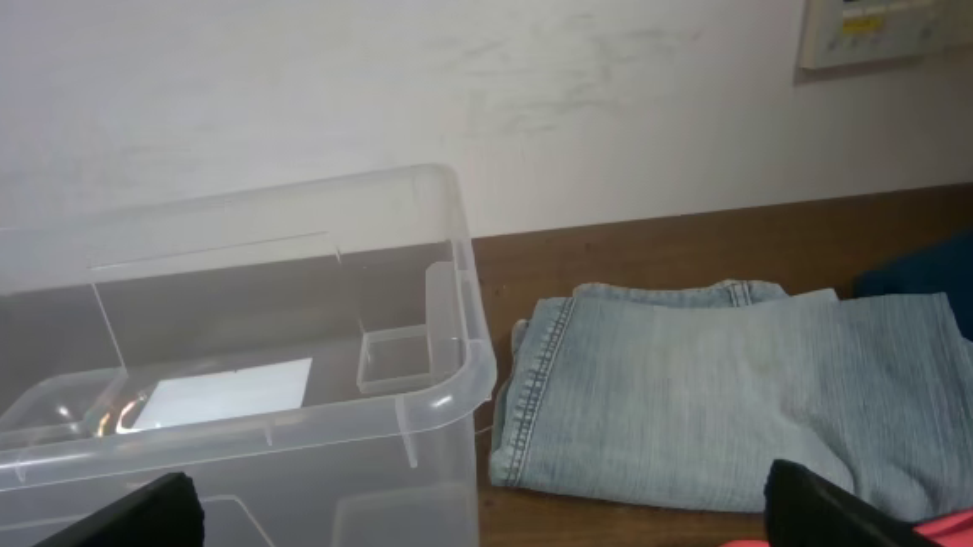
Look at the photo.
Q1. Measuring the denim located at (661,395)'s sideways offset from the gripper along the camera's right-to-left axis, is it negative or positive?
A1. Negative

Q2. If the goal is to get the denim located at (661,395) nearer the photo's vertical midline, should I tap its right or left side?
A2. Right

